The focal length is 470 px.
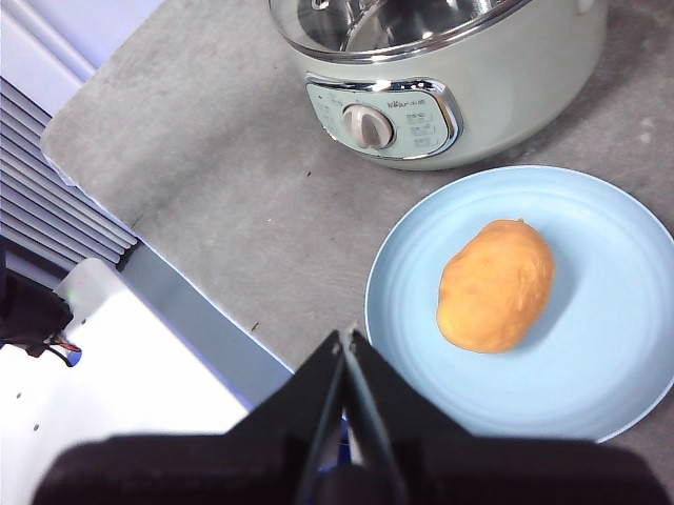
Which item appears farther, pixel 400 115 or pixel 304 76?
pixel 304 76

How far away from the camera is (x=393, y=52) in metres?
0.296

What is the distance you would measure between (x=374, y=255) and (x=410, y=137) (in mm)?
103

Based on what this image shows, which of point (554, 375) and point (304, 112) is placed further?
point (304, 112)

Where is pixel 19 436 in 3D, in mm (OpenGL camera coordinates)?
(-307, -175, -446)

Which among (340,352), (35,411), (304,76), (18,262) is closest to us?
(340,352)

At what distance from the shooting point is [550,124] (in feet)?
1.274

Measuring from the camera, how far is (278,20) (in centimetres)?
36.2

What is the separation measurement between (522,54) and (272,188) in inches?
10.28

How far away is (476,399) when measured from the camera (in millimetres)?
308

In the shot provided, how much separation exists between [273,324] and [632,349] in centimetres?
25.8

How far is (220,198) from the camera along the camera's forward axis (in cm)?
49.6

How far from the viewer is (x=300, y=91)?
530 mm

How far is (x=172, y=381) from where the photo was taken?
0.413 metres

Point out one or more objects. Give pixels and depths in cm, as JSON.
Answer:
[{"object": "light-blue plate", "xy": [621, 347], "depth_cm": 29.2}, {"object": "orange-brown potato", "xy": [495, 284], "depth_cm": 28.2}, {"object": "sage-green steamer", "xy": [516, 95], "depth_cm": 32.2}]

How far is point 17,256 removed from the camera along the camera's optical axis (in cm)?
137.6

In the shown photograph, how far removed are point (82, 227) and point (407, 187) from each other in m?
1.394

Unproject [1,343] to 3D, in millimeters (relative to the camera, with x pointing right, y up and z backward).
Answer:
(-330, -89, -456)
